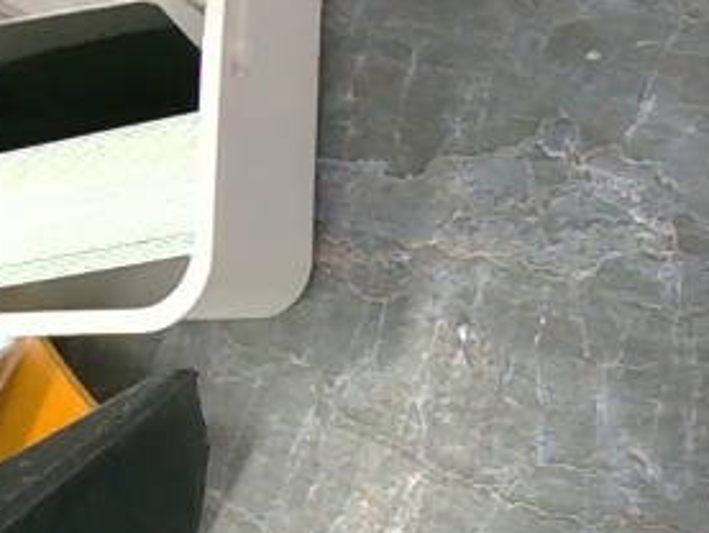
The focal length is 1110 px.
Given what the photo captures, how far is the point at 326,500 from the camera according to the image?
279 millimetres

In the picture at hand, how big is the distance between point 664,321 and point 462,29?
93 millimetres

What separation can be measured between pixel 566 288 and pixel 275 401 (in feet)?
0.265

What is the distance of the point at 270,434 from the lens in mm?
288

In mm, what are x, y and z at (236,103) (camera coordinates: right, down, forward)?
(-24, -35, 249)

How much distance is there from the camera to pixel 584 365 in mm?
257

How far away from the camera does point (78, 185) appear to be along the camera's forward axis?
0.255 meters

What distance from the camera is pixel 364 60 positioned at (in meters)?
0.295

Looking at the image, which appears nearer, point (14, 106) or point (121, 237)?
point (121, 237)

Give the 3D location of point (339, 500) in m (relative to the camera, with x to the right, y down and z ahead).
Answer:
(-0.003, 0.058, 0.277)

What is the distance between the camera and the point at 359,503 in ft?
0.903

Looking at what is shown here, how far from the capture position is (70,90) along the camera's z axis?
26.6 cm

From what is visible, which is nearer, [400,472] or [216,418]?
[400,472]

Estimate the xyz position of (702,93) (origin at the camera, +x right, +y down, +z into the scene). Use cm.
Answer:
(8.4, -4.1, 25.6)

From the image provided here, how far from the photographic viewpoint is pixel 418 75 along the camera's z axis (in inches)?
11.35

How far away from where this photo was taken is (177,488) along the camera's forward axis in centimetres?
14.2

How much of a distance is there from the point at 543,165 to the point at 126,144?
9.7 centimetres

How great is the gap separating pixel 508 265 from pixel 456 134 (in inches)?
1.45

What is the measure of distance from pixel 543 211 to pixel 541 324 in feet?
0.091

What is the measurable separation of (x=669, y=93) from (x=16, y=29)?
14.8 cm

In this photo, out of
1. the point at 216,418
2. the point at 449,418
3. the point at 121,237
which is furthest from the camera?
the point at 216,418

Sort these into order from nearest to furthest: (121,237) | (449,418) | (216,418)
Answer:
1. (121,237)
2. (449,418)
3. (216,418)
